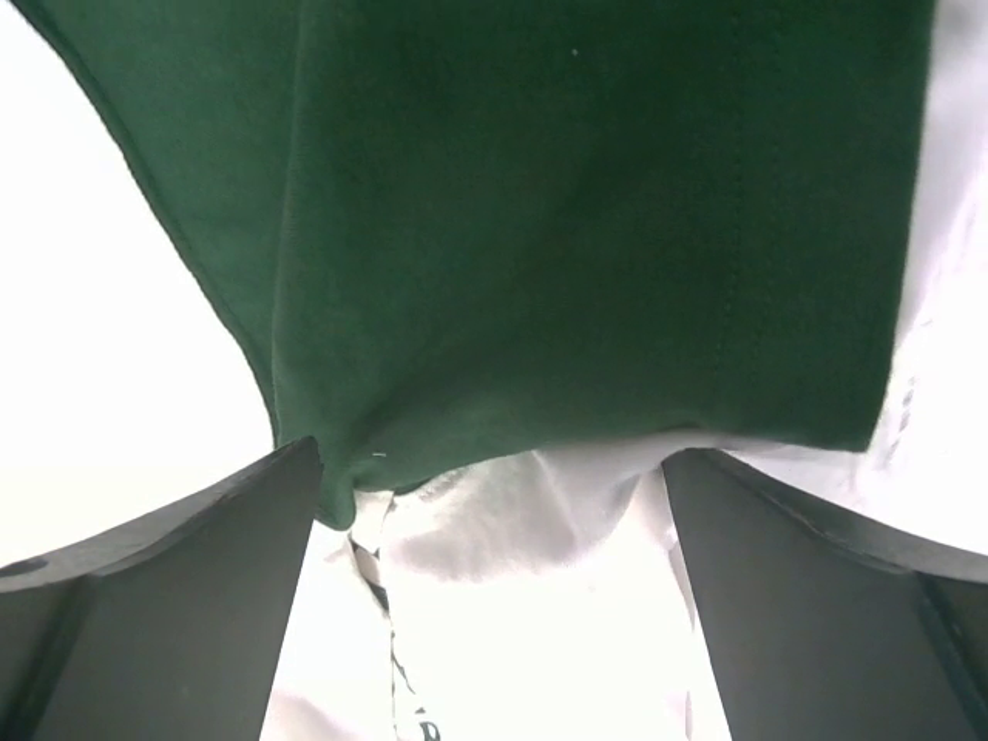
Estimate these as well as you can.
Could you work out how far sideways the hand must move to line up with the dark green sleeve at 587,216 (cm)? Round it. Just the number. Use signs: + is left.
-2
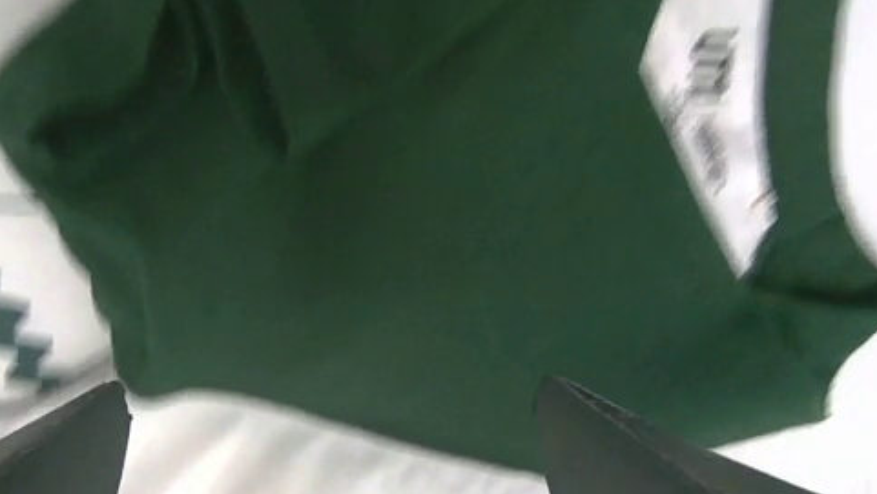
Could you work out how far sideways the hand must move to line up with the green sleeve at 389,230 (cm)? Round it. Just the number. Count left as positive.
-2
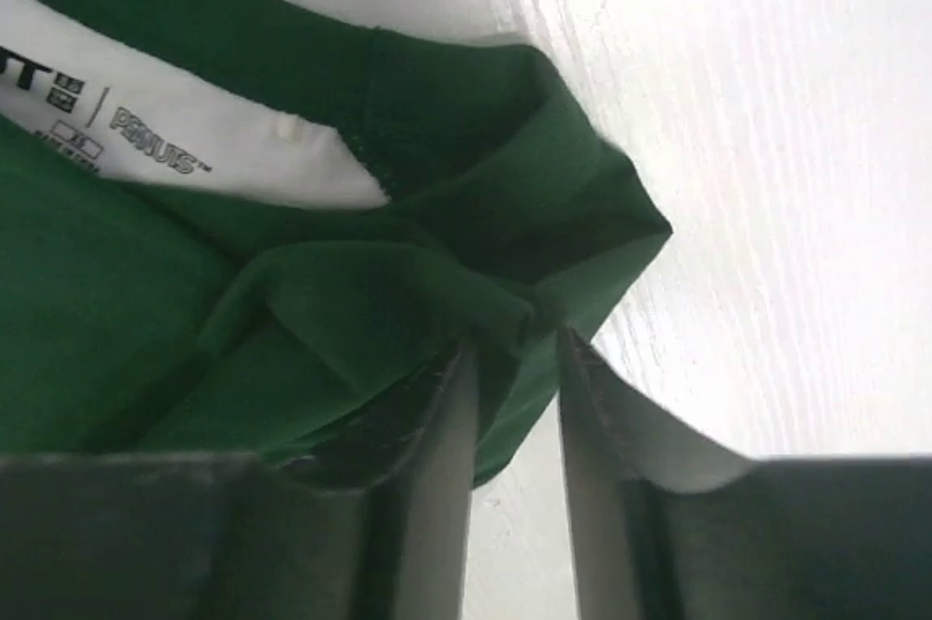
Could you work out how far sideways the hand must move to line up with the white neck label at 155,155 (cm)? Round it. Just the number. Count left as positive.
8
